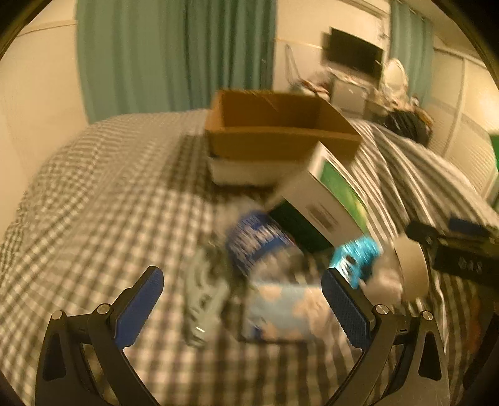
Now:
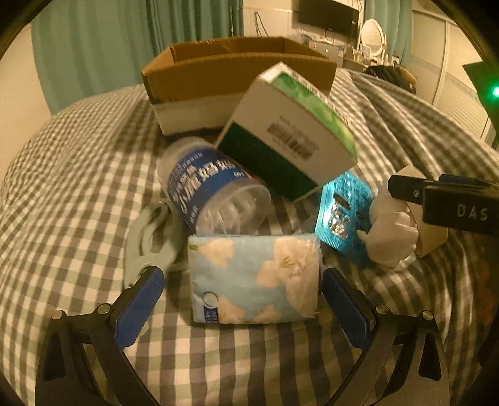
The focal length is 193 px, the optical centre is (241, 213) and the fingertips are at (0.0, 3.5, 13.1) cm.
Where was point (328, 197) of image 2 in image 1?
[340, 256]
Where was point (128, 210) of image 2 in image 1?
[185, 247]
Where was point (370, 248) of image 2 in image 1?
[365, 293]
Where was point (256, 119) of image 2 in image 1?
[299, 199]
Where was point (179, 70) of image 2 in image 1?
[237, 136]
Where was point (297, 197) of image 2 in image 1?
[316, 251]
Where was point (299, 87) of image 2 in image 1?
[332, 174]
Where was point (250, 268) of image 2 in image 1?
[288, 305]
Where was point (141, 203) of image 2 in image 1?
[194, 242]
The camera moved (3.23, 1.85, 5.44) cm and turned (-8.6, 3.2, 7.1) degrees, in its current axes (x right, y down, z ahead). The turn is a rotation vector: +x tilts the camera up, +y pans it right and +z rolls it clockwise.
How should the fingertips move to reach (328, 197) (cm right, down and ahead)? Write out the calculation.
In image 1: (340, 256)
Lens distortion: too large to triangulate
Depth ~ 13.9 cm
Right of the camera ~ 6.8 cm
Down from the camera ~ -1.2 cm
Offset = (right, down, depth) - fingertips = (6.8, -1.2, 13.9) - (0.0, 3.5, 13.1) = (6.8, -4.7, 0.8) cm
Between the fingers? no
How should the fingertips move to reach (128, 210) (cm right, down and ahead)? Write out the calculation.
In image 1: (185, 247)
Lens distortion: too large to triangulate
Depth ~ 15.7 cm
Right of the camera ~ -10.4 cm
Down from the camera ~ -0.3 cm
Offset = (right, down, depth) - fingertips = (-10.4, -0.3, 15.7) - (0.0, 3.5, 13.1) = (-10.4, -3.8, 2.6) cm
Between the fingers? no
